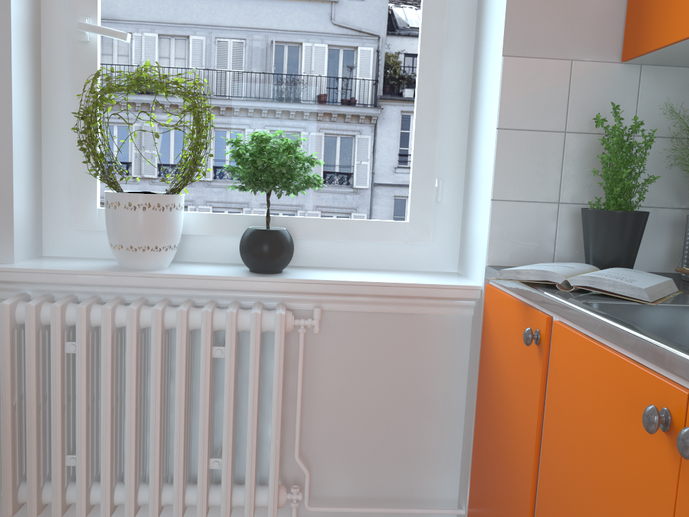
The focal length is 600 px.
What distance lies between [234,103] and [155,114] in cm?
24

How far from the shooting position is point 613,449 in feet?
3.10

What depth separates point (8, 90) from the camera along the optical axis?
5.18 feet

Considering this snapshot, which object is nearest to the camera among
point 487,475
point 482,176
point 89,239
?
point 487,475

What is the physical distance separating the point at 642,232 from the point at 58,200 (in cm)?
161

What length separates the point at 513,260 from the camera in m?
1.61

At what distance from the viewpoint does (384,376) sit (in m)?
1.72

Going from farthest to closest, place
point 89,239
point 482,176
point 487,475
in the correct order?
1. point 89,239
2. point 482,176
3. point 487,475

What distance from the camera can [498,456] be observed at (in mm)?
1451

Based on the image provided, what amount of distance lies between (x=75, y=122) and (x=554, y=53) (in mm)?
1350

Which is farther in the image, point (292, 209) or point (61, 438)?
point (292, 209)

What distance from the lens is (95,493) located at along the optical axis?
162 centimetres

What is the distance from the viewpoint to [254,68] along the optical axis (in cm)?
177

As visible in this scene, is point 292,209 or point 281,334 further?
point 292,209

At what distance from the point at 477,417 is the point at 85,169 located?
1331 millimetres

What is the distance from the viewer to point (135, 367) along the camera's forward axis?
155 cm

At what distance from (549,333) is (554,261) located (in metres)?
0.46

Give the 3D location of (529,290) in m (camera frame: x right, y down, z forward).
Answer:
(0.44, 0.08, 1.30)

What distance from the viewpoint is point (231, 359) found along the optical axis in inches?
61.2

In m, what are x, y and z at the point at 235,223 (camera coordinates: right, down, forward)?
(-0.27, -0.09, 1.81)

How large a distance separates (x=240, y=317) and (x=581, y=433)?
88 cm

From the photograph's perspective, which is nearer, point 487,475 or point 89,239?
point 487,475

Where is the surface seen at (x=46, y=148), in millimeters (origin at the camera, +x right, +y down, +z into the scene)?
(-834, -308, 1777)
